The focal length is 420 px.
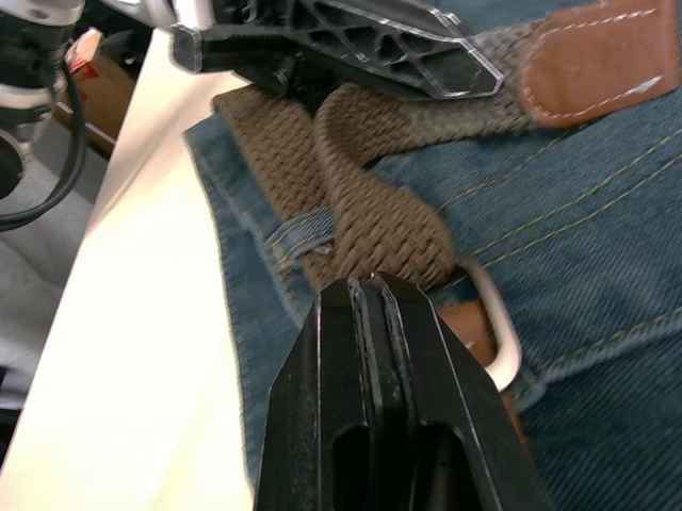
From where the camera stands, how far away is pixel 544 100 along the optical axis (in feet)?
0.385

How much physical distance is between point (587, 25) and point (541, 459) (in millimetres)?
111

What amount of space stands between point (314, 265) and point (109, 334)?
15.5cm

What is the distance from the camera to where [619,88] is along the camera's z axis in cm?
11.2

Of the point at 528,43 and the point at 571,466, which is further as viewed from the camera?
the point at 528,43

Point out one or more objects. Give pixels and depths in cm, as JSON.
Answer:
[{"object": "buckle", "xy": [494, 324], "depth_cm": 8.8}]

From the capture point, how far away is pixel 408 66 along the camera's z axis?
0.128 metres

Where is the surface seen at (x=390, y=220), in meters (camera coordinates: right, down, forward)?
(0.013, -0.008, 0.109)

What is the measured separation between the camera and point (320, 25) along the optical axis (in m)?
0.136

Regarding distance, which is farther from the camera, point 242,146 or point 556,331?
point 242,146

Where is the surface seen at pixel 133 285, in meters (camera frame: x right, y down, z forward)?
(-0.114, 0.018, 0.230)

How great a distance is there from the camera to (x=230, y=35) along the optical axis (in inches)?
5.15

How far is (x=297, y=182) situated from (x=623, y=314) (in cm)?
9.5

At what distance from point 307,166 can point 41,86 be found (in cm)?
22.0

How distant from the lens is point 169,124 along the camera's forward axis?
13.65 inches

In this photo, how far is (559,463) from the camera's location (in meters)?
0.078

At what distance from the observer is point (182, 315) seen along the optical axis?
0.622 feet

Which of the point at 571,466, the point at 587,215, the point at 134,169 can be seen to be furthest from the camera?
the point at 134,169
